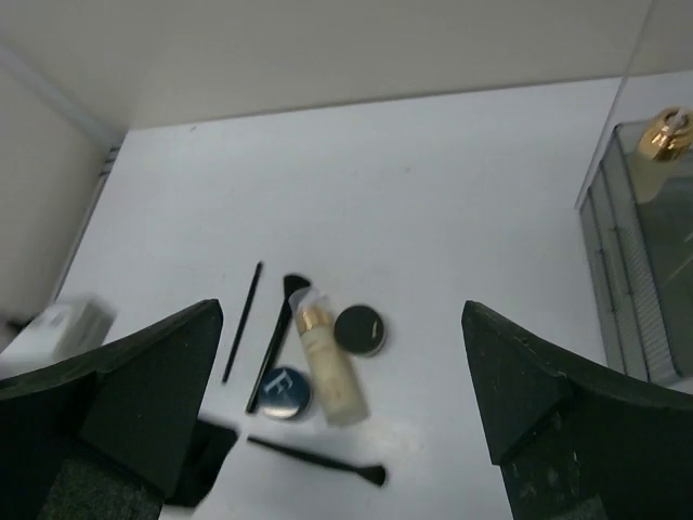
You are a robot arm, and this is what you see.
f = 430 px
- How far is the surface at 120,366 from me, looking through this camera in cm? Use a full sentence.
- The surface at 120,366 has a depth from the camera of 8.8 centimeters.
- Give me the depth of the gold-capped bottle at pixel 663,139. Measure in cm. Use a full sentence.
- The gold-capped bottle at pixel 663,139 is at a depth of 34.7 centimeters.
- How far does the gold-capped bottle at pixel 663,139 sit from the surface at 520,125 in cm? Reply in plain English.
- Straight-line distance, the surface at 520,125 to the gold-capped bottle at pixel 663,139: 30.2 centimeters.
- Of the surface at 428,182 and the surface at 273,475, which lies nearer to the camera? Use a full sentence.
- The surface at 428,182 and the surface at 273,475 differ in depth, and the closer of them is the surface at 273,475.
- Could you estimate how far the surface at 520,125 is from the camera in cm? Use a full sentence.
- In this image, the depth of the surface at 520,125 is roughly 63.2 centimeters.
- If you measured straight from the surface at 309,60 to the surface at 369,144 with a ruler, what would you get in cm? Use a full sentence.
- The vector from the surface at 309,60 to the surface at 369,144 has a length of 16.0 centimeters.
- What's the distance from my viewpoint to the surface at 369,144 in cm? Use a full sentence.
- The scene depth at the surface at 369,144 is 68.4 centimeters.
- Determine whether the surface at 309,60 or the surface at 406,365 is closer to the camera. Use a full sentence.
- Of the surface at 406,365 and the surface at 309,60, the one nearer the lens is the surface at 406,365.
